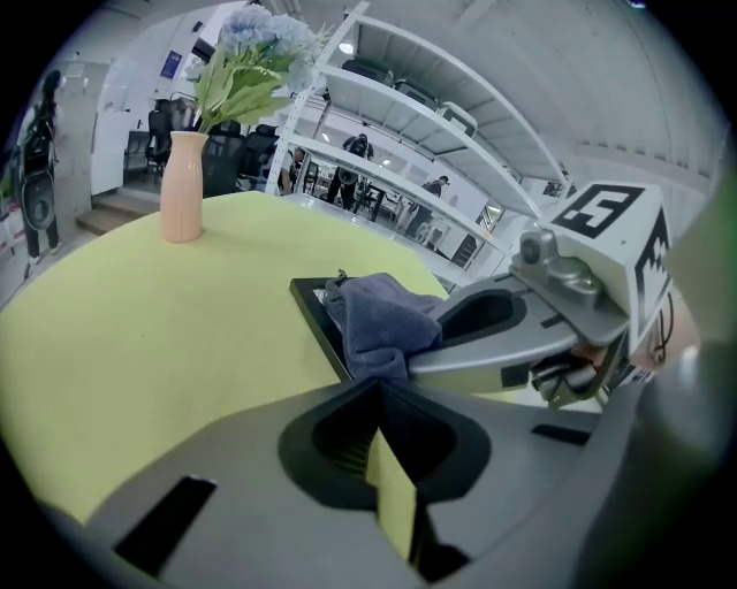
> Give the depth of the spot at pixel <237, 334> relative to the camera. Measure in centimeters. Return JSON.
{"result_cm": 11.7}
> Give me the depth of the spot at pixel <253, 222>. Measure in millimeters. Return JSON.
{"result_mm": 281}
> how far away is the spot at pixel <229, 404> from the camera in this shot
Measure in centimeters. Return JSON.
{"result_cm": 7.8}
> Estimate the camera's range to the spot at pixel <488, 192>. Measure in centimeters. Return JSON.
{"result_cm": 139.5}
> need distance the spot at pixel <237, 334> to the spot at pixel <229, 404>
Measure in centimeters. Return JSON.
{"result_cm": 5.6}
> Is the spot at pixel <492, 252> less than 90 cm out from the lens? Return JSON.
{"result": false}
